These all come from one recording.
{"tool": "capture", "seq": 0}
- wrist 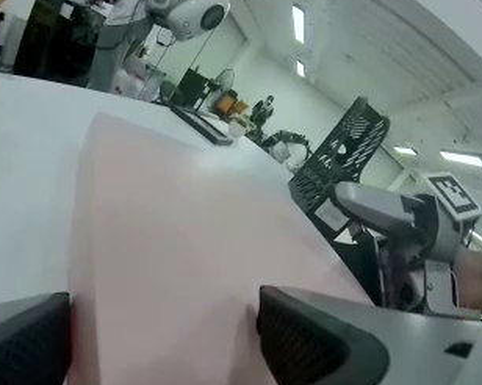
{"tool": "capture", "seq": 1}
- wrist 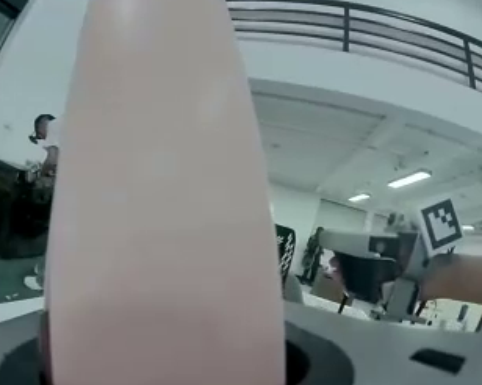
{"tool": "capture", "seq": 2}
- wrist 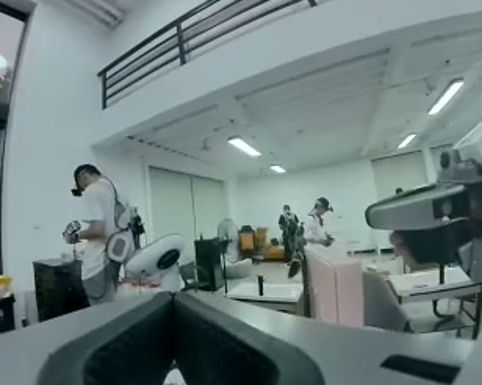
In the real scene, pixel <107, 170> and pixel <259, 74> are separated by 2.54 m, point to point.
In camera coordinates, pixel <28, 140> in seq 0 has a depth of 0.15 m.
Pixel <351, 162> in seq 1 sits 4.33 m from the camera.
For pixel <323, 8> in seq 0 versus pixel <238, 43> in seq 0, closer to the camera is pixel <323, 8> in seq 0.
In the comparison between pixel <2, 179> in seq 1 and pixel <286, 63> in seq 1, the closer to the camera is pixel <2, 179> in seq 1.
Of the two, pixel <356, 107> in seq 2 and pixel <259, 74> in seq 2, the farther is pixel <356, 107> in seq 2.
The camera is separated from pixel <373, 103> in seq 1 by 2.14 m.
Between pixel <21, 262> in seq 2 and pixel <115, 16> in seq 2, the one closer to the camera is pixel <21, 262> in seq 2.
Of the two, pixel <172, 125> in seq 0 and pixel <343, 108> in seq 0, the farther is pixel <343, 108> in seq 0.
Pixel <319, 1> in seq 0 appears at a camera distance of 2.65 m.
